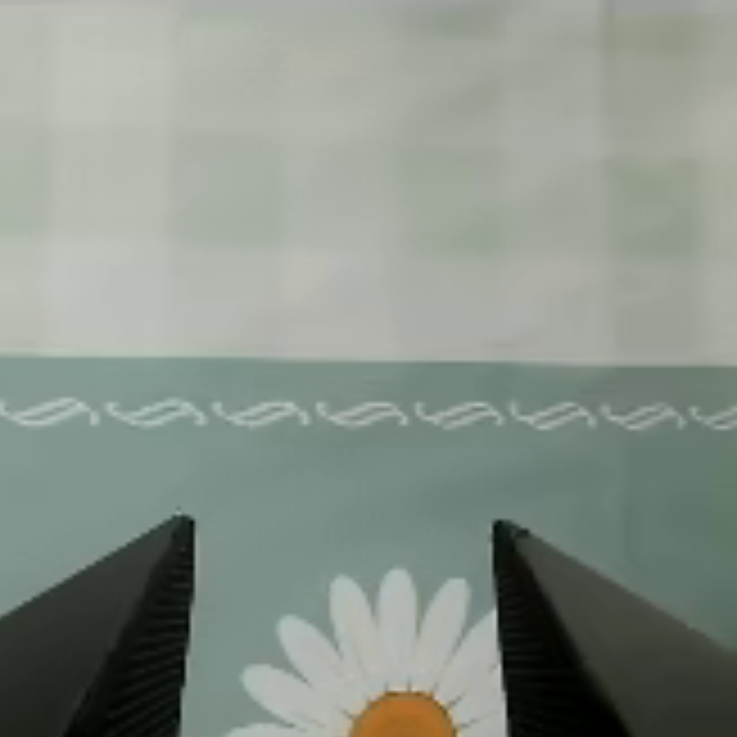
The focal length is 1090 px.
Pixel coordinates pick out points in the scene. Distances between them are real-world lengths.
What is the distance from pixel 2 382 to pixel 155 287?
59 mm

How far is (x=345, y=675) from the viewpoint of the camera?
363 millimetres

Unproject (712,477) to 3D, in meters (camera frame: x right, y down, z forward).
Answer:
(0.126, 0.040, 0.399)

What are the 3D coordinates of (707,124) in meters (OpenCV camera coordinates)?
(0.128, -0.092, 0.412)

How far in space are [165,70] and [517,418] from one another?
17.2 cm

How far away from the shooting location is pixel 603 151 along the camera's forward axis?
0.40 metres

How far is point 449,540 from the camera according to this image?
0.38 m

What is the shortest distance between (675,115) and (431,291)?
0.12 meters

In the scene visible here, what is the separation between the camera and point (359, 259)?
14.97 inches

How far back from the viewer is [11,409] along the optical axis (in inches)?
13.83

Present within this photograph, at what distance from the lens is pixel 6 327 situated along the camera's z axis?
354mm

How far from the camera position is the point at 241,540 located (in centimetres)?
36.1

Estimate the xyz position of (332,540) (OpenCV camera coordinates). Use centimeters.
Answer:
(-1.2, 5.8, 36.8)

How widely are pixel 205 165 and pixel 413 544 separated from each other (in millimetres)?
149

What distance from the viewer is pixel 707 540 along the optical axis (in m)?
0.40

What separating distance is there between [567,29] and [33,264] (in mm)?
211

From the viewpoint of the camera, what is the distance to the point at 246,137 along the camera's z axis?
377mm

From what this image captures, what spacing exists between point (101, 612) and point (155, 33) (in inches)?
12.55
